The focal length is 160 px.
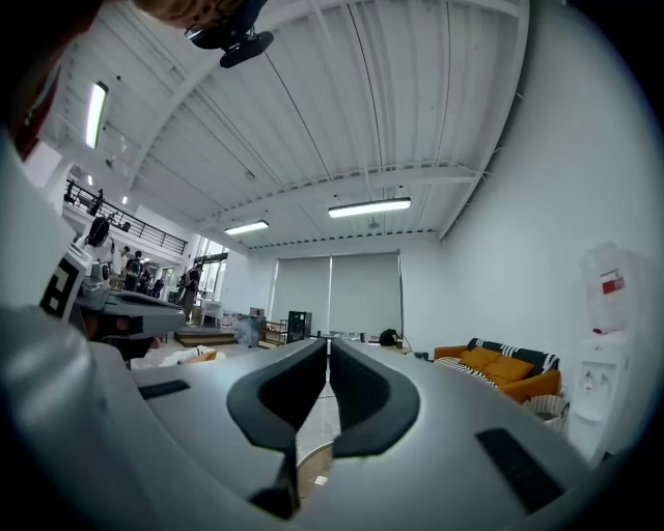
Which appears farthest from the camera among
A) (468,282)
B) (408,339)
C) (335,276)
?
(335,276)

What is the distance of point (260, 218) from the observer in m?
2.998

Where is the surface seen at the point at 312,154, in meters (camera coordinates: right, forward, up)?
(-0.248, 1.655, 1.318)

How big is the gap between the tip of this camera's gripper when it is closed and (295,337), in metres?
3.256

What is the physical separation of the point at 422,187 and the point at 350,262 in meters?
2.340

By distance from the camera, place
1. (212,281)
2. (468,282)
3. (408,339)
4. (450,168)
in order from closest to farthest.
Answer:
(450,168) < (468,282) < (408,339) < (212,281)

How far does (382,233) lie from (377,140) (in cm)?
228.8

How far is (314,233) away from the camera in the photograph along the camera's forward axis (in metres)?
3.676

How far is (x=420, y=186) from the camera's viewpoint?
6.539ft

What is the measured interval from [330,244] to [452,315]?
3215mm

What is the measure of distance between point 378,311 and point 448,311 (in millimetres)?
1510

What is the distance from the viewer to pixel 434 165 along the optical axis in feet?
5.333

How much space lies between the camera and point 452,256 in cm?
272.4

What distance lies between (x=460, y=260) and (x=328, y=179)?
8.742 ft

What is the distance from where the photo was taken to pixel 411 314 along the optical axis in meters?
3.025

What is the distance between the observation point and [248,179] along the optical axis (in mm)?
2040

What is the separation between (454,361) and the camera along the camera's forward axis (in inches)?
64.19

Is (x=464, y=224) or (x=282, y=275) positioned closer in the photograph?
(x=464, y=224)

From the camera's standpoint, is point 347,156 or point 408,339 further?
point 408,339

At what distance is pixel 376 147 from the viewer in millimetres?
1525

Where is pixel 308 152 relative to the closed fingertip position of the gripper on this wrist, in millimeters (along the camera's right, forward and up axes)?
(-290, 1539, 1382)

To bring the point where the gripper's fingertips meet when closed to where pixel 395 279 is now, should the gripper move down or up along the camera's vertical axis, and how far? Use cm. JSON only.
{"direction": "down", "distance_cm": 31.1}

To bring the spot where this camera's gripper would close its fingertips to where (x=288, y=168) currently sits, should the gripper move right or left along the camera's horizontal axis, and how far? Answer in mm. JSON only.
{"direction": "left", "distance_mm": 589}

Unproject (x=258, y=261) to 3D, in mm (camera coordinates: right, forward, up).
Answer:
(-2279, 4534, 52)

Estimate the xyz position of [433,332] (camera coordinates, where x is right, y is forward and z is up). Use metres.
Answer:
(2.039, 2.747, -1.410)

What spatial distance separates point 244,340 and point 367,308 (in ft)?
10.180

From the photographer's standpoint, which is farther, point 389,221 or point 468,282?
point 389,221
